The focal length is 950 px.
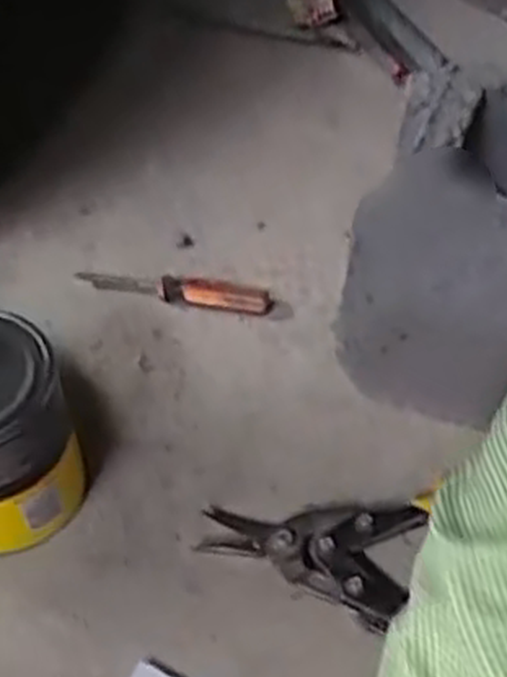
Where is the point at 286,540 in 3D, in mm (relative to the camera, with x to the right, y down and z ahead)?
(20, 127, 591)

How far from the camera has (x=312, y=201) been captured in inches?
32.06

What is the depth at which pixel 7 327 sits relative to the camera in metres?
0.57

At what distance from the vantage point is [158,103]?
0.88 m

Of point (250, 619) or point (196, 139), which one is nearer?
point (250, 619)

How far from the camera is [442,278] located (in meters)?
0.56

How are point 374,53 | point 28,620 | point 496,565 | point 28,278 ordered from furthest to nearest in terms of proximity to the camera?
point 374,53 > point 28,278 > point 28,620 > point 496,565

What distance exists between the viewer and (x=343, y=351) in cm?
65.9

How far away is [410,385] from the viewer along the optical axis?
0.65 m

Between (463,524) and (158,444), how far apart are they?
14.18 inches

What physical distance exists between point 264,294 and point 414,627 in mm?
424

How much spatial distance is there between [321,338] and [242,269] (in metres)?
0.09

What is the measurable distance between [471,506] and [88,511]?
0.35 meters

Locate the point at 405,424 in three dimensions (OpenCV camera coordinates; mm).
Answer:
(105, 61, 663)

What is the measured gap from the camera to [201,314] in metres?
0.74

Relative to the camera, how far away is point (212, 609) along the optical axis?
0.58 meters

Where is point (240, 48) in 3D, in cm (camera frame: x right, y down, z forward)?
(-1.3, -27.7, 93.0)

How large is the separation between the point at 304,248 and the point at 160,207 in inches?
5.02

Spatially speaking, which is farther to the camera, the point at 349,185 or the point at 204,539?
the point at 349,185

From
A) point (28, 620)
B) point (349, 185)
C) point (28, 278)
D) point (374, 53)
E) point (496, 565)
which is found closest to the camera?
point (496, 565)

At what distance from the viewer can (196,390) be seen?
694 mm

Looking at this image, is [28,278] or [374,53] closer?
[28,278]

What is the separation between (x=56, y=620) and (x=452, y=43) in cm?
66.8
